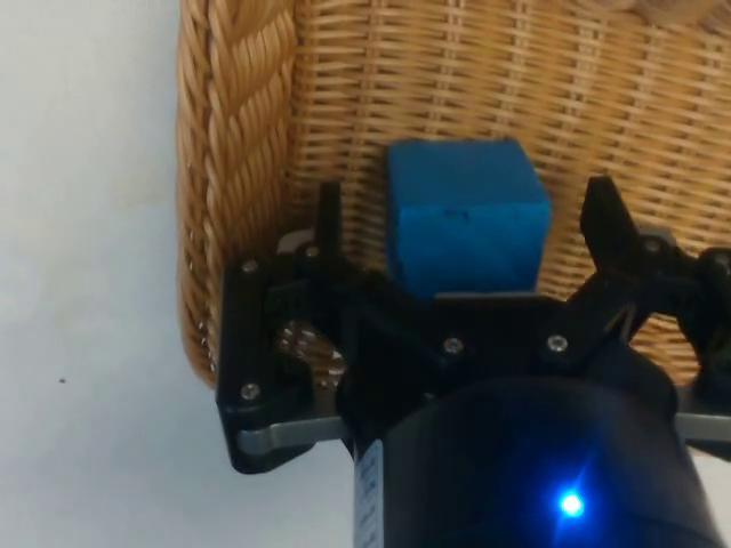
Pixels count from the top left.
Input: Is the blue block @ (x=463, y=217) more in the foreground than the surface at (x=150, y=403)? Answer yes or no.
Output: yes
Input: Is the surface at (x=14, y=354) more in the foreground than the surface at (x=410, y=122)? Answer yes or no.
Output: no
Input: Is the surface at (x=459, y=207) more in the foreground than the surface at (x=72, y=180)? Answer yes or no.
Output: yes
